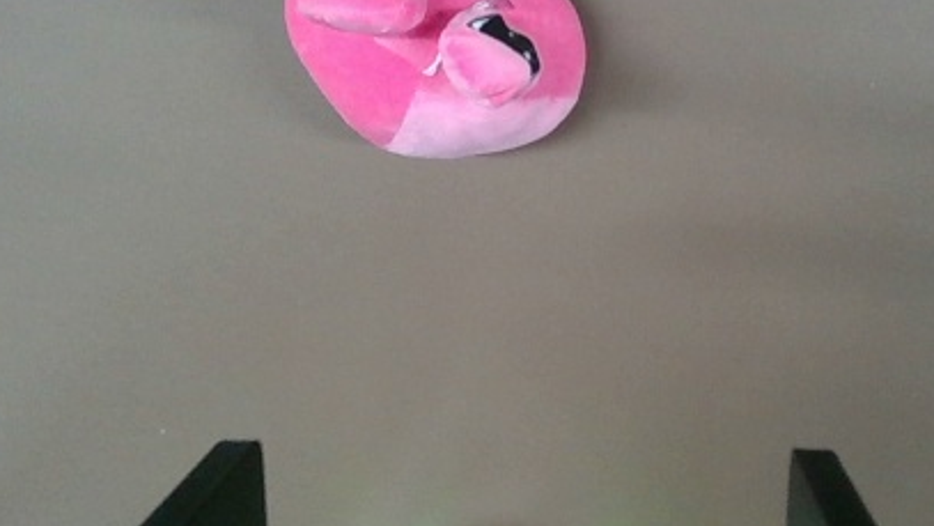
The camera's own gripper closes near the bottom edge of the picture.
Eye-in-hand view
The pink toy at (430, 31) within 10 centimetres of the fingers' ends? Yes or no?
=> no
